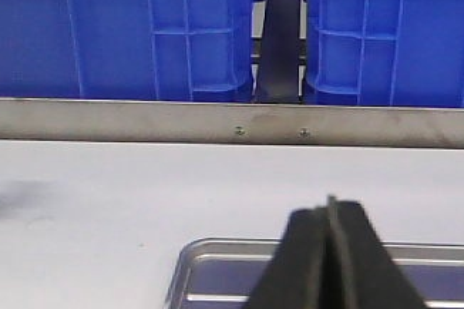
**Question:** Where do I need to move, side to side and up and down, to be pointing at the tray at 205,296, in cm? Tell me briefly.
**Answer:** About 6.9 cm left and 20.3 cm down.

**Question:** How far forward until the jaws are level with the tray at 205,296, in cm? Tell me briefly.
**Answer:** The tray at 205,296: 24.4 cm.

